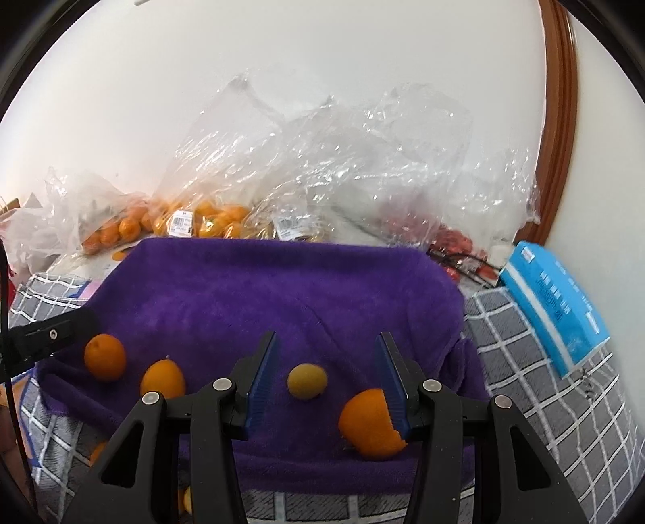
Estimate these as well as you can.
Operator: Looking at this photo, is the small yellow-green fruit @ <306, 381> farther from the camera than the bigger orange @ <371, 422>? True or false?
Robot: true
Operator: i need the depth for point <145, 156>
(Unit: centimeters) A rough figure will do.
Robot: I'd say 32 cm.
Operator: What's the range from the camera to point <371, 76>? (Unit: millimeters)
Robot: Roughly 279 mm from the viewpoint.
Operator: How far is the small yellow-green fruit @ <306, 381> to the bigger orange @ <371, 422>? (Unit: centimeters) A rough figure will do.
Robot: 5 cm
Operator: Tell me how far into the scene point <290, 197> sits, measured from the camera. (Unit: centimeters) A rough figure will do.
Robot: Estimated at 27 cm.
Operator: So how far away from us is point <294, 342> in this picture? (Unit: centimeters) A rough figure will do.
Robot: That's 19 cm.
